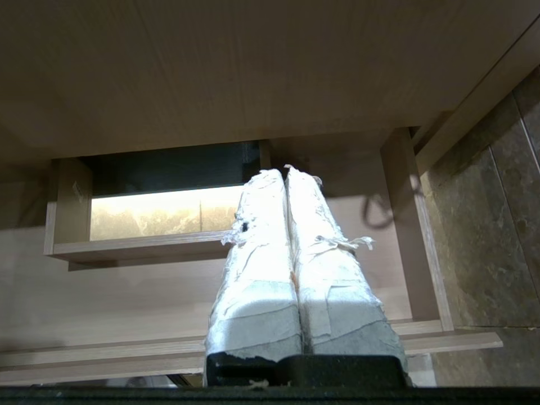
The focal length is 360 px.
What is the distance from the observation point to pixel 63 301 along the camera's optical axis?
68.6 cm

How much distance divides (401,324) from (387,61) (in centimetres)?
40.9

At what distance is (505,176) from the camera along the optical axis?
574 mm

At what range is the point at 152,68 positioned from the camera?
39.3cm

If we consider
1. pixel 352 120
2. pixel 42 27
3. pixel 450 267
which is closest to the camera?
pixel 42 27

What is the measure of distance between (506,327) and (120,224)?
744 mm

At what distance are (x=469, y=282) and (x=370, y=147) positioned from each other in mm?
321

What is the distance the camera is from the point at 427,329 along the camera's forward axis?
0.584 metres

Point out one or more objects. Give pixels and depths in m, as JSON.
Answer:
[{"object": "drawer", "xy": [88, 304], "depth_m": 0.685}]

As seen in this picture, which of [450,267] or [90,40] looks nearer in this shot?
[90,40]

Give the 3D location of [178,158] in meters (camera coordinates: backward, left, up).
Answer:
(-0.818, 0.209, 0.100)

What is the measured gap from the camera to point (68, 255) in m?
0.621

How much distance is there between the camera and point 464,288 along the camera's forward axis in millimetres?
724

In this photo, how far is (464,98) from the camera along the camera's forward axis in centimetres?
53.1

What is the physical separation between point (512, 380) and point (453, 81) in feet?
1.619

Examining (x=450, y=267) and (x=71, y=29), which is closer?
(x=71, y=29)

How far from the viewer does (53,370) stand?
1.611 feet

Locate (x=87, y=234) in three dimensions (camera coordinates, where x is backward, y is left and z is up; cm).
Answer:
(-73.4, 37.9, -6.6)
